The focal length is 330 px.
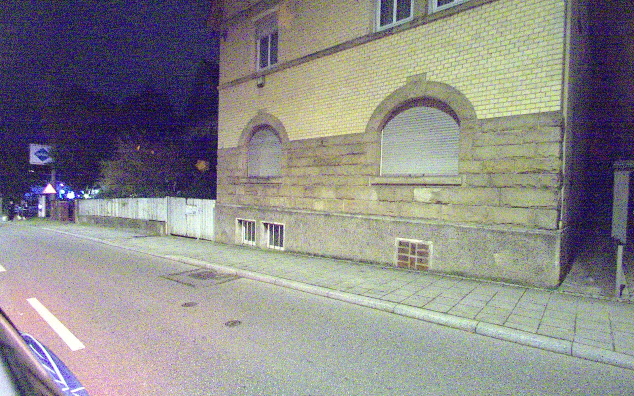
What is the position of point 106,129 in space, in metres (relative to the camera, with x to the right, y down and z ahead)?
(-18.09, -5.79, 29.01)

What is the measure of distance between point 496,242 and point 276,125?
19.8ft

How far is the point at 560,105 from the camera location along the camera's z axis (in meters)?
4.94

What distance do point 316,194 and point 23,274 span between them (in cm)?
647

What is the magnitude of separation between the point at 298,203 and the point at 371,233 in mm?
2272

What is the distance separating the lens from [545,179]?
511cm

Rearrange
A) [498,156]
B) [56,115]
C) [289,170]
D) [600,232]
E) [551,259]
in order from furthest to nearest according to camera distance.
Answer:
[56,115], [600,232], [289,170], [498,156], [551,259]

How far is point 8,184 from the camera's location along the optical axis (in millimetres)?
39318

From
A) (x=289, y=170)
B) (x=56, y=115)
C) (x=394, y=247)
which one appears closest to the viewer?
(x=394, y=247)

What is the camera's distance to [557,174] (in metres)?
4.92

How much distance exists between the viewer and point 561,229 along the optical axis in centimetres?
491

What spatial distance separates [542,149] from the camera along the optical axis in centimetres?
510

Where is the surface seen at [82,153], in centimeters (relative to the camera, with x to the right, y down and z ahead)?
(-2240, -414, 3206)

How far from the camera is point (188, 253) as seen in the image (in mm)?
9003

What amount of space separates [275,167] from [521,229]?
20.1ft

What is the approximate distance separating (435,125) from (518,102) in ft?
4.68

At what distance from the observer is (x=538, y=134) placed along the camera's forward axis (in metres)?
5.10

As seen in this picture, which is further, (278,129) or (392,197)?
(278,129)

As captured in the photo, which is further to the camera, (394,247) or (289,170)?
(289,170)

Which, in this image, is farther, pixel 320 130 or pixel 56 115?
pixel 56 115

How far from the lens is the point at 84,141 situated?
27.9m

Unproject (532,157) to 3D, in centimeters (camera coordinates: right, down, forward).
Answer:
(342, -59, 511)

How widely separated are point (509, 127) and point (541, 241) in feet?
5.90
